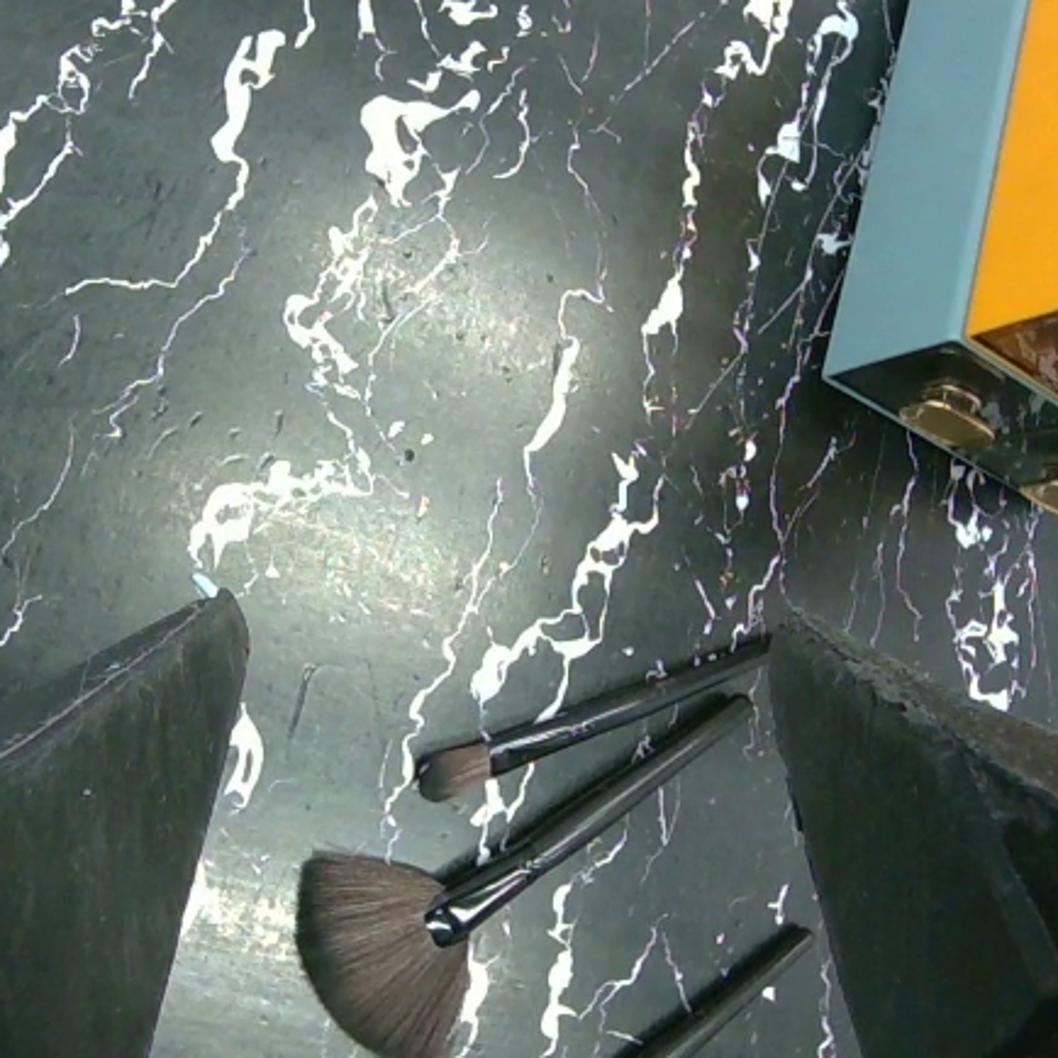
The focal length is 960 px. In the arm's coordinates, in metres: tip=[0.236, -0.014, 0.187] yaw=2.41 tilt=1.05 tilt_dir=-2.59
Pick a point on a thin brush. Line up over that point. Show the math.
Thin brush: at (386, 932)
Where the gripper would land: (259, 615)
Offset right in the picture ≈ 0.042 m
Offset up in the picture ≈ -0.101 m
Picture right, in the arm's axes = (cos(yaw), sin(yaw)) = (cos(2.41), sin(2.41)) = (-0.744, 0.668)
Picture up, in the arm's axes = (-sin(yaw), cos(yaw)) = (-0.668, -0.744)
Move = offset right * picture right + offset up * picture up = 0.042 * (-0.744, 0.668) + (-0.101) * (-0.668, -0.744) = (0.036, 0.103) m
Goal = tip + move = (0.236, -0.014) + (0.036, 0.103) = (0.272, 0.089) m
Distance to move = sqrt(0.036^2 + 0.103^2) = 0.109 m
Lined up already (within 0.02 m)? 0.109 >= 0.02, so no
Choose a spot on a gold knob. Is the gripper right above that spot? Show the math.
Gold knob: at (949, 415)
Where the gripper would land: (259, 615)
Offset right in the picture ≈ 0.264 m
Offset up in the picture ≈ 0.083 m
Picture right, in the arm's axes = (cos(yaw), sin(yaw)) = (cos(2.41), sin(2.41)) = (-0.744, 0.668)
Picture up, in the arm's axes = (-sin(yaw), cos(yaw)) = (-0.668, -0.744)
Move = offset right * picture right + offset up * picture up = 0.264 * (-0.744, 0.668) + 0.083 * (-0.668, -0.744) = (-0.252, 0.115) m
Goal = tip + move = (0.236, -0.014) + (-0.252, 0.115) = (-0.016, 0.101) m
Distance to move = sqrt((-0.252)^2 + 0.115^2) = 0.277 m
Lined up (within 0.02 m)? 0.277 >= 0.02, so no
